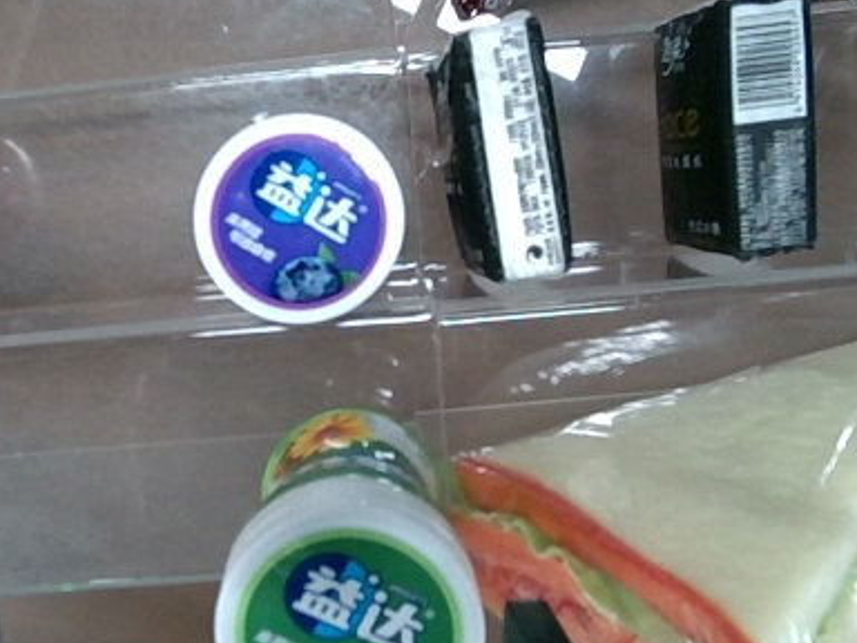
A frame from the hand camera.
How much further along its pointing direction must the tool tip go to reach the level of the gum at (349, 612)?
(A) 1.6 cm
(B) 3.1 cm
(A) 1.6 cm
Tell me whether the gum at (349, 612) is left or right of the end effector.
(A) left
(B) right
(B) right
